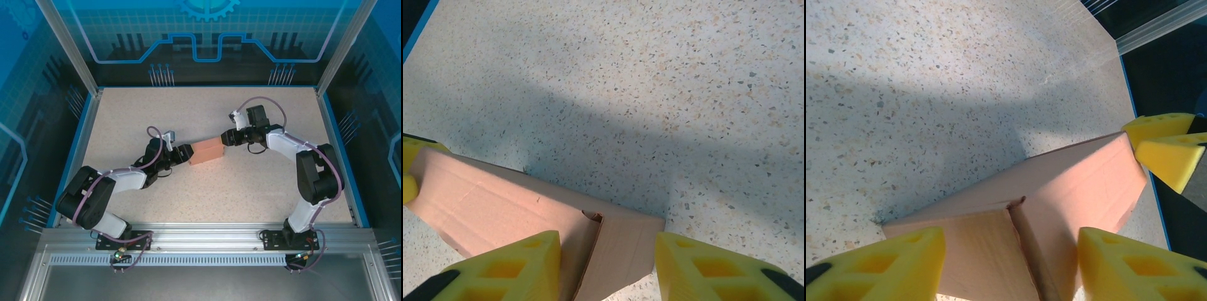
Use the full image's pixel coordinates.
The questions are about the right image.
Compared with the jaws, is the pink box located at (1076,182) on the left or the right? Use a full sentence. Compared with the jaws, the pink box located at (1076,182) is off to the right.
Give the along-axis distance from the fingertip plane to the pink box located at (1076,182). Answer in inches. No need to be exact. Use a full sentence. The along-axis distance from the fingertips to the pink box located at (1076,182) works out to 1 in.
